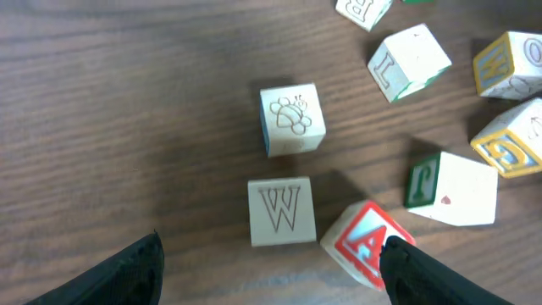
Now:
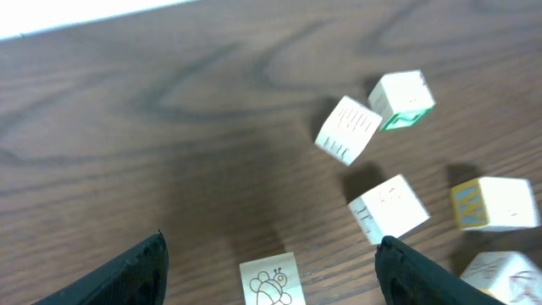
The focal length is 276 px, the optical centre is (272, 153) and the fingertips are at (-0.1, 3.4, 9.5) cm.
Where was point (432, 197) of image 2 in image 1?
[453, 66]
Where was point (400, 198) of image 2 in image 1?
[424, 42]
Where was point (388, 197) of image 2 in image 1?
[412, 40]
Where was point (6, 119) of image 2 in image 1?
out of view
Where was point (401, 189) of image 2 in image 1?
[426, 36]
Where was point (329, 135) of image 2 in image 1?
out of view
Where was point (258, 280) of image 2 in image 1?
[278, 104]
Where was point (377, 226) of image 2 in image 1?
[400, 70]
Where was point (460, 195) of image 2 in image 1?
[482, 61]
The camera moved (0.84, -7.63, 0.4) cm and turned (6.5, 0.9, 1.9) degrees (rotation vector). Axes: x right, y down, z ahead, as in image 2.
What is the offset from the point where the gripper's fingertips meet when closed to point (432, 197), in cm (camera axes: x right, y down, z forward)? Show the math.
In image 1: (453, 66)
Lens distortion: small
Corrected for the turn = (453, 66) rotated by (-6.5, -0.9, -1.9) degrees = (439, 94)
Parallax in y = 94 - 197 = -103 px
Pixels from centre = 94 - 153 = -59 px
Depth = (focal length * move down - pixels from centre * move ahead) / parallax = (276 * (-7.63) - (-59) * 0.4) / (-103) = (-2105.88 - (-23.6)) / (-103) = -2082.28 / (-103) = 20.2 cm
Right of the camera = (x - centre x) * depth / focal length = (432 - 272) * 20.2 / 276 = 11.7 cm
Down from the camera = (y - centre y) * depth / focal length = (197 - 153) * 20.2 / 276 = 3.2 cm
Offset = (right, down, depth) - fingertips = (11.7, 3.2, 20.2) - (-0.1, 3.4, 9.5) = (11.8, -0.2, 10.7) cm
Between the fingers? no
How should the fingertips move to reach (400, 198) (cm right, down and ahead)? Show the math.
In image 1: (424, 42)
Lens distortion: small
Corrected for the turn = (424, 42) rotated by (-6.5, -0.9, -1.9) degrees = (410, 73)
Parallax in y = 73 - 198 = -125 px
Pixels from centre = 73 - 153 = -80 px
Depth = (focal length * move down - pixels from centre * move ahead) / parallax = (276 * (-7.63) - (-80) * 0.4) / (-125) = (-2105.88 - (-32)) / (-125) = -2073.88 / (-125) = 16.6 cm
Right of the camera = (x - centre x) * depth / focal length = (400 - 272) * 16.6 / 276 = 7.7 cm
Down from the camera = (y - centre y) * depth / focal length = (198 - 153) * 16.6 / 276 = 2.7 cm
Offset = (right, down, depth) - fingertips = (7.7, 2.7, 16.6) - (-0.1, 3.4, 9.5) = (7.8, -0.7, 7.1) cm
Between the fingers? no
